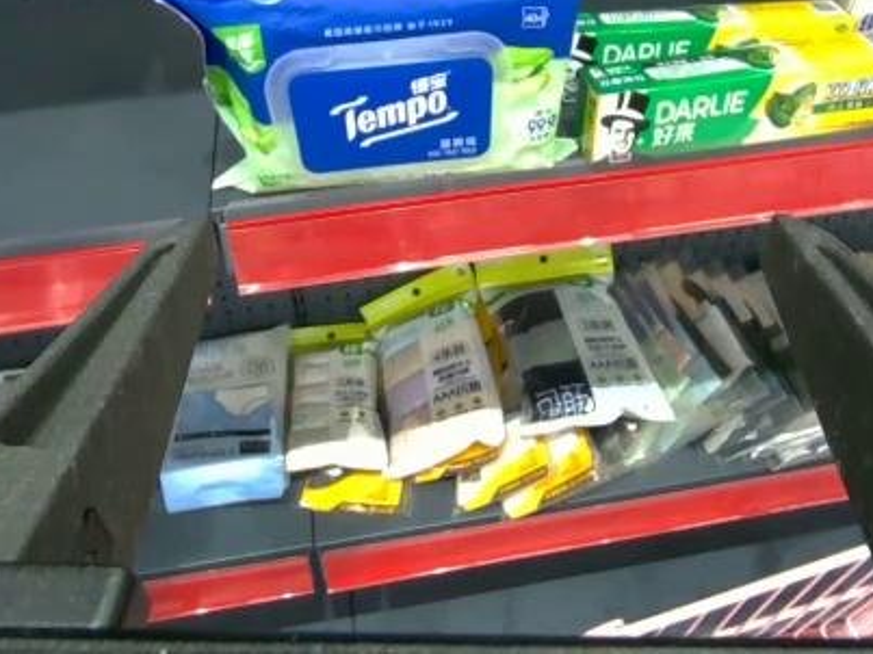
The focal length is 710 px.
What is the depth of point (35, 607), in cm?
6.2
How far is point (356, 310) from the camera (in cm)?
78.6
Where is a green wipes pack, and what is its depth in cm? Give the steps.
Position in the image: (386, 76)
Edge pixels: (210, 92), (566, 55)
Apparent size = √((566 − 210)² + (92 − 55)²) = 358 px
True size ≈ 14.2 cm
Distance = focal length × true size / apparent size = 710 × 14.2 / 358 = 28.2 cm
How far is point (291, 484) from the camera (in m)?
0.660
